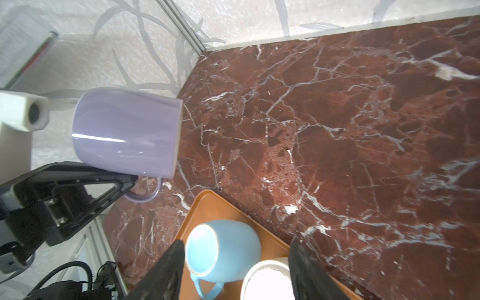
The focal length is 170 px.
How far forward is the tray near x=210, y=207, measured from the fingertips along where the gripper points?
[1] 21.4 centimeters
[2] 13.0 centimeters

[1] 21.4 centimeters

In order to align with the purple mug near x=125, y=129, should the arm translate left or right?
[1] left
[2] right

[1] left

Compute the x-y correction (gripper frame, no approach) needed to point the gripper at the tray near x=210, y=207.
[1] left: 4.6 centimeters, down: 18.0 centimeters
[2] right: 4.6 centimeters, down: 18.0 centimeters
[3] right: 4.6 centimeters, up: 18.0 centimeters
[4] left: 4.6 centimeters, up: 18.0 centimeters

[1] left: 4.6 centimeters, down: 18.0 centimeters

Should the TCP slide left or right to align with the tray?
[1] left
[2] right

[1] left

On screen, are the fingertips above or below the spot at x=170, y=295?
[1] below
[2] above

[2] above

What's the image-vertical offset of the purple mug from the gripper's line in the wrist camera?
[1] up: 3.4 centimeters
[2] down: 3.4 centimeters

[1] up: 3.4 centimeters

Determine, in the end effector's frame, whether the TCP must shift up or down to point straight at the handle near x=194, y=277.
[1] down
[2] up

[1] down

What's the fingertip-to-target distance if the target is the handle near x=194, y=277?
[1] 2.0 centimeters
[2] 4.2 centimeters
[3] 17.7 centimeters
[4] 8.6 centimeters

[3] 17.7 centimeters

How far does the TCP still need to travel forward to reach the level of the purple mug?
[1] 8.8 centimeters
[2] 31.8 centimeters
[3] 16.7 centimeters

[1] 8.8 centimeters

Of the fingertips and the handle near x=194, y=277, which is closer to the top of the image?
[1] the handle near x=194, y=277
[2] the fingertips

[2] the fingertips

